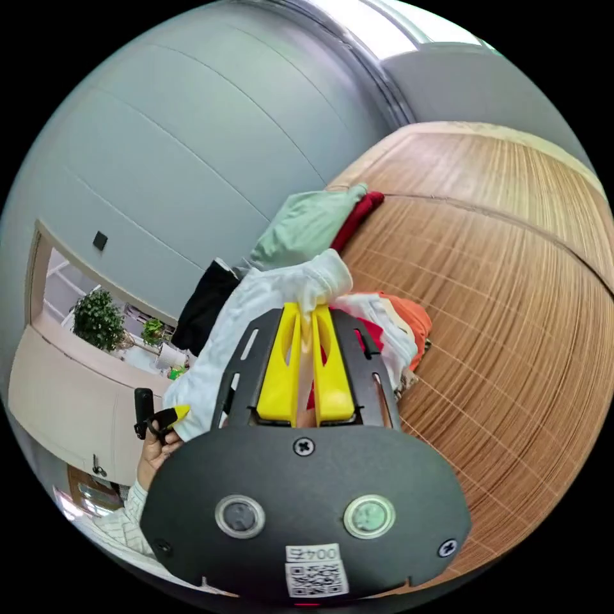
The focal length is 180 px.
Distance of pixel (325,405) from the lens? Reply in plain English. Pixel (325,405) sits 6.1 centimetres from the camera.
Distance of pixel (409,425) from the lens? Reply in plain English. Pixel (409,425) sits 19.5 centimetres from the camera.
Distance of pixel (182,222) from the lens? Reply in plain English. Pixel (182,222) sits 85.8 centimetres from the camera.
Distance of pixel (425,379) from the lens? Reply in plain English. Pixel (425,379) sits 21.3 centimetres from the camera.
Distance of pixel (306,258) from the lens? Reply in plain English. Pixel (306,258) sits 43.4 centimetres from the camera.
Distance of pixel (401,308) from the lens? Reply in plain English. Pixel (401,308) sits 25.6 centimetres from the camera.
